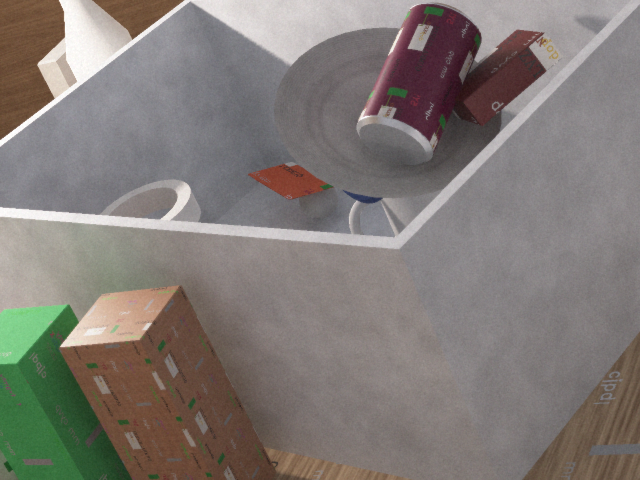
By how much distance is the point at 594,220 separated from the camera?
118.5 cm

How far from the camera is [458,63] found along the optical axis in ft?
4.170

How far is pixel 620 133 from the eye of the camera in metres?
1.203

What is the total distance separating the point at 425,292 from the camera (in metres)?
1.050

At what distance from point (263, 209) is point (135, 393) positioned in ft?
1.773

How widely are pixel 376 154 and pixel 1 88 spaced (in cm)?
376.7

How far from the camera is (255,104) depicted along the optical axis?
1.694 meters

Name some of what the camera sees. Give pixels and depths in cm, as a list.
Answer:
- card (290, 180): 160.0 cm
- box (504, 75): 125.3 cm

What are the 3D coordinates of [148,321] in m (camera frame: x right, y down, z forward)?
(-0.125, 0.059, 1.151)

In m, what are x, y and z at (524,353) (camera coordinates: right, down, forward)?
(0.147, 0.081, 1.132)

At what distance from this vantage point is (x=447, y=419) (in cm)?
111.2

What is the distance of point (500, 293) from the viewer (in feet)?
3.636

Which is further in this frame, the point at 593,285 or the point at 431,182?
the point at 431,182

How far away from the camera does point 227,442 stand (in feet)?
3.970

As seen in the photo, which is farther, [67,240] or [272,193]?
[272,193]

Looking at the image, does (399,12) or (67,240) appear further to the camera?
(399,12)

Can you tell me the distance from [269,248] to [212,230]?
60mm

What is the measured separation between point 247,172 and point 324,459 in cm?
54.4
